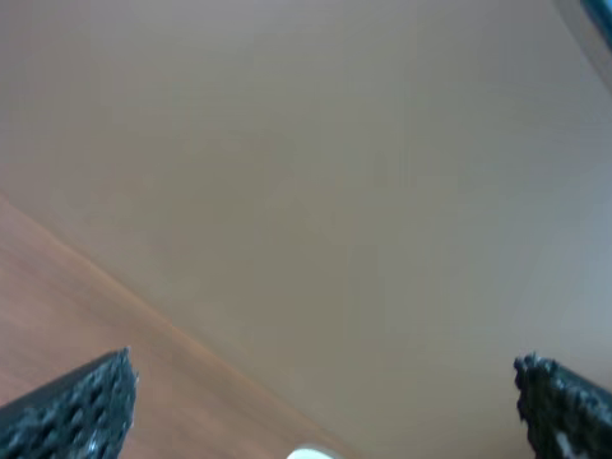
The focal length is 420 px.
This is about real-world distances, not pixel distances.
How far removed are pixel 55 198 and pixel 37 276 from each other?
129 mm

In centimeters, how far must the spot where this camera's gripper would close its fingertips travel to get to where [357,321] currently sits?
58.8

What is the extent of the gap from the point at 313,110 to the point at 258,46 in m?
0.109

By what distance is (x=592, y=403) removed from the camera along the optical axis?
2.77 inches

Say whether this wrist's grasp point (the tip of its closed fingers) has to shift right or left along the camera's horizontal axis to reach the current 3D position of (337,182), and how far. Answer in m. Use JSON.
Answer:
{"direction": "right", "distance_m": 0.041}

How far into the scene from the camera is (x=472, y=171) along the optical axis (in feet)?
2.081

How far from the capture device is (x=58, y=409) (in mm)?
74

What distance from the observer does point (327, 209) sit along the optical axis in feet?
2.030

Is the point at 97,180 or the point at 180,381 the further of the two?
the point at 97,180

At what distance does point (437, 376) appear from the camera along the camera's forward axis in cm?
71.1

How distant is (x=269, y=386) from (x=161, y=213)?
321 mm

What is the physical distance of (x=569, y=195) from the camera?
66.7 centimetres

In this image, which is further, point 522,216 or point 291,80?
point 522,216

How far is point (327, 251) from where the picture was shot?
24.95 inches

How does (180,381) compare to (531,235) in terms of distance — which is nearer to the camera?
(180,381)

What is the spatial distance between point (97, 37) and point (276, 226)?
0.329 m

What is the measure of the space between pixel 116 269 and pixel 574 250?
0.743 m

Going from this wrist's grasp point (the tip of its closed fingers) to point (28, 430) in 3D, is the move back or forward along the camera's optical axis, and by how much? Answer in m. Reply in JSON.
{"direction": "back", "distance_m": 0.027}

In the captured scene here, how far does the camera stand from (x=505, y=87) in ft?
2.006

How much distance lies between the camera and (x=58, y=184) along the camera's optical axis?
56.6 cm

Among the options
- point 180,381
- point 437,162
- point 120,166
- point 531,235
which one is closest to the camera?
point 180,381

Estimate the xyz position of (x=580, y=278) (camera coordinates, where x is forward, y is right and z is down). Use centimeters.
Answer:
(70.6, 49.5, 8.8)

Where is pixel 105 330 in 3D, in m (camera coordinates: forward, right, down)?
(0.493, -0.230, 0.117)

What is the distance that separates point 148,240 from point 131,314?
0.103m

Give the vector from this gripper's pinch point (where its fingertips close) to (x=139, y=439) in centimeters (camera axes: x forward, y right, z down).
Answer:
(30.9, -16.4, 16.6)

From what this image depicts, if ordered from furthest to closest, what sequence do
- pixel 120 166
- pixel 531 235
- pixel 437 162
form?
1. pixel 531 235
2. pixel 437 162
3. pixel 120 166

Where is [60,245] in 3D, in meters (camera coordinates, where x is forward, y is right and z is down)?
(0.565, -0.320, 0.021)
